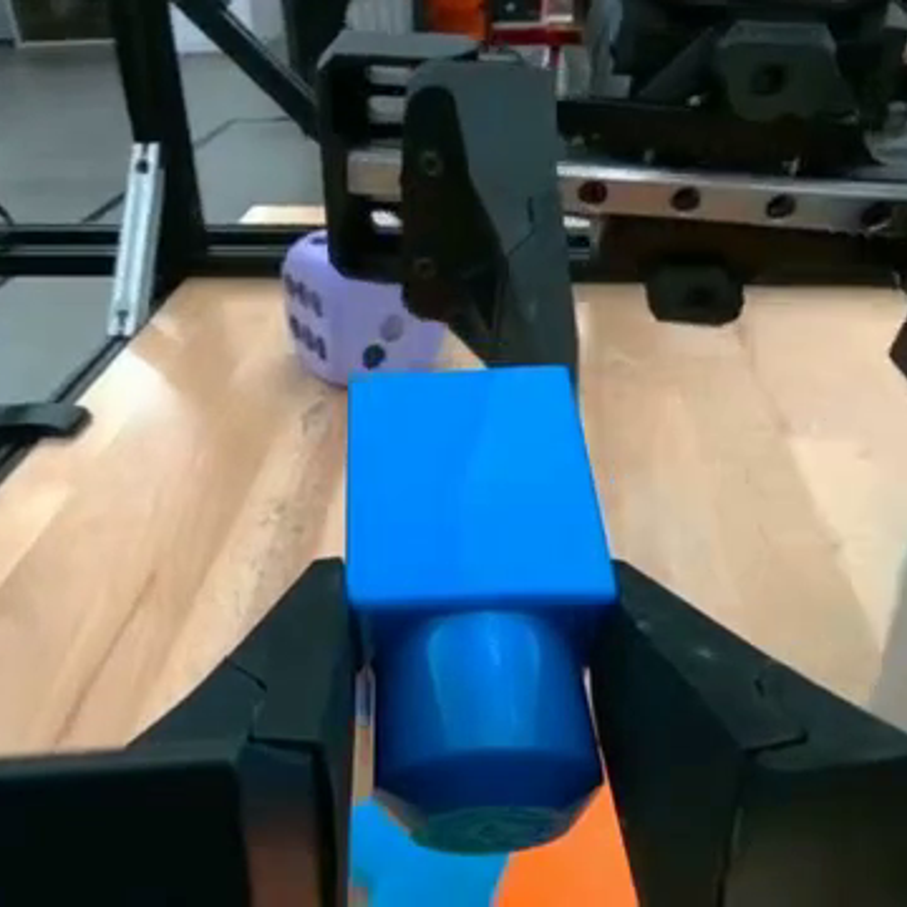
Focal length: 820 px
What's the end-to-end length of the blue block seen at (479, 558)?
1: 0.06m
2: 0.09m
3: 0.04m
1
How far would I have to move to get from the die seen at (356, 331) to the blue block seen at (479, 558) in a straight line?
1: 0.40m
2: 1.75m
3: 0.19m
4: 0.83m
1
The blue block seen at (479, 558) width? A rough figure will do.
0.03m
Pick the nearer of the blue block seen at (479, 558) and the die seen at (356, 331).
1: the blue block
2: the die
1
